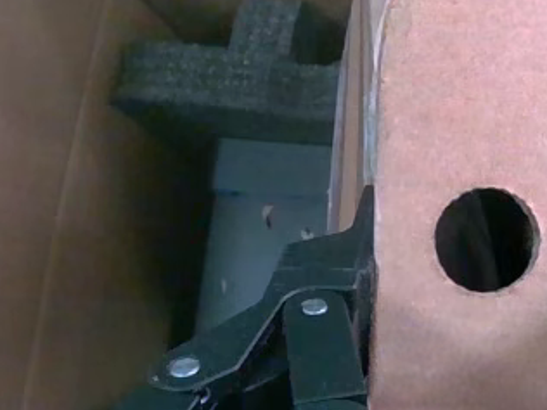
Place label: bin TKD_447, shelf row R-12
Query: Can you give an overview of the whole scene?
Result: The view looks down into a shadowy space with brown cardboard on the left and a pinkish-tan cardboard panel with a round hole on the right. A dark piece of foam sits near the top, above a flat grey surface with a few small pale specks. Part of a black jointed gripper shows at the bottom.
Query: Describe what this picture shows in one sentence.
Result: A dark gripper with shiny rivets reaches down beside cardboard, with dark foam and a flat grey surface visible below.
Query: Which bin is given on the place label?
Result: The label gives bin TKD_447.
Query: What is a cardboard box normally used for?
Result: Packing, storing or shipping things
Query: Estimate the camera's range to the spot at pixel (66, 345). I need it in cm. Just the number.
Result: 52.3
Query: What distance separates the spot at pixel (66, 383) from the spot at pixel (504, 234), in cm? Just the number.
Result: 43.6
